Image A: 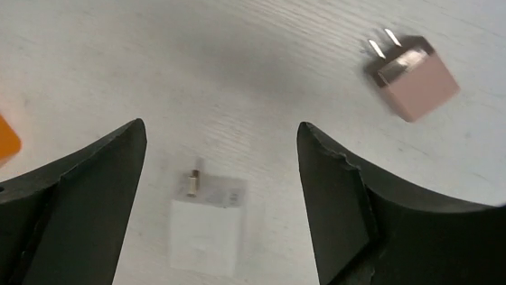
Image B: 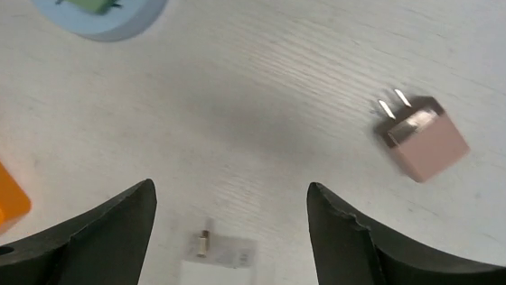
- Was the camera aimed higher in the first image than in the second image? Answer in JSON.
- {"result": "no"}
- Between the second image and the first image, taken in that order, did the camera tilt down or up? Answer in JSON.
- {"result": "down"}
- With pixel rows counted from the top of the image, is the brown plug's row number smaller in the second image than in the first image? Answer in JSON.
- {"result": "no"}
